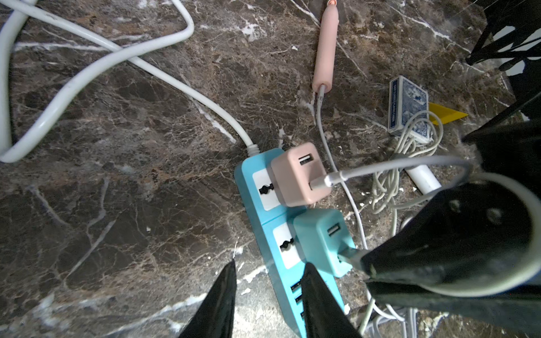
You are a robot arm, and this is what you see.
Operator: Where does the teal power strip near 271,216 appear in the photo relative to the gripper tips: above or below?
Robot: Above.
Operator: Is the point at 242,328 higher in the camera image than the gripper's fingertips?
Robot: No.
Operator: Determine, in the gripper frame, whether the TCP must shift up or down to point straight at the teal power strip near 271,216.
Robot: Down.
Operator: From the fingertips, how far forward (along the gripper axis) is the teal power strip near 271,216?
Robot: 6.8 cm.
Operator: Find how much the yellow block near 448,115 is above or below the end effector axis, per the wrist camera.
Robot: Up: 1.4 cm.
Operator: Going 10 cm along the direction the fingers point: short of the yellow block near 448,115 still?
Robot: Yes.
